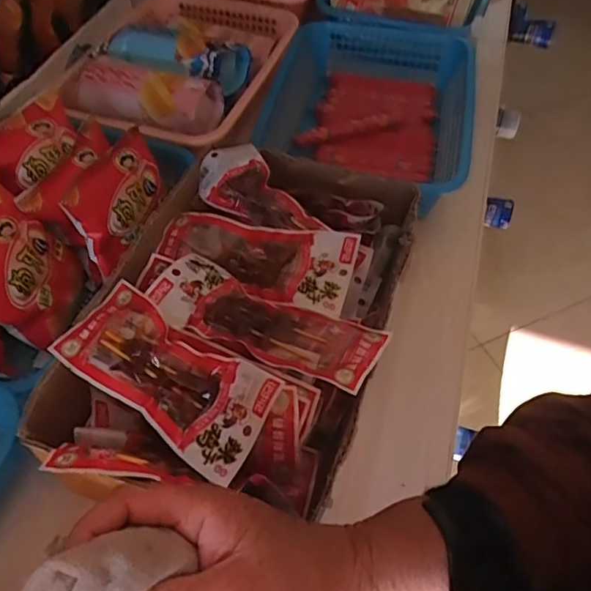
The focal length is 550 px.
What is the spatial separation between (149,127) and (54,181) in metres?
0.142

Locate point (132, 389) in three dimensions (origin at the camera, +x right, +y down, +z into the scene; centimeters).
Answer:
(-12.4, 7.2, 41.9)

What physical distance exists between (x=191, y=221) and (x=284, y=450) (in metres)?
0.252

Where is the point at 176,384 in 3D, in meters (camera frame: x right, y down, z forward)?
(-0.089, 0.067, 0.411)

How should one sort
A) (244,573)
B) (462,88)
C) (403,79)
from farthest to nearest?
(403,79) → (462,88) → (244,573)

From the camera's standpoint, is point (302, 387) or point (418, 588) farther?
point (302, 387)

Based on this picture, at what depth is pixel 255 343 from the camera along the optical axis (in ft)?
1.457

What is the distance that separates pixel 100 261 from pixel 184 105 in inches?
8.63

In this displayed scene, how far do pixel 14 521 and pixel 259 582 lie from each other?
29.3 cm

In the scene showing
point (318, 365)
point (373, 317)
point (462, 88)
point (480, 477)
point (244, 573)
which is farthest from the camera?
point (462, 88)

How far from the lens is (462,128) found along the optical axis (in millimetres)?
666

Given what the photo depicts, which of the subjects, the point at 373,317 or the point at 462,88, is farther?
the point at 462,88

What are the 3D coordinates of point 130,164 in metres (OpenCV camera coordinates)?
(-0.161, -0.128, 0.538)

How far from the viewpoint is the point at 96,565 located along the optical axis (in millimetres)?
234

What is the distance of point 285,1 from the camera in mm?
858

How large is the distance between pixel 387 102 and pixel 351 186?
0.848 ft

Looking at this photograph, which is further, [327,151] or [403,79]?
[403,79]

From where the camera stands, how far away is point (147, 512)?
10.49 inches

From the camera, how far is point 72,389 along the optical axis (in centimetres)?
45.1

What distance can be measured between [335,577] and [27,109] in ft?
1.828

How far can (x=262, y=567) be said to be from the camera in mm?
260

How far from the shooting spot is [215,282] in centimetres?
49.3

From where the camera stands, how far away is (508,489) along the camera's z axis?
311 mm
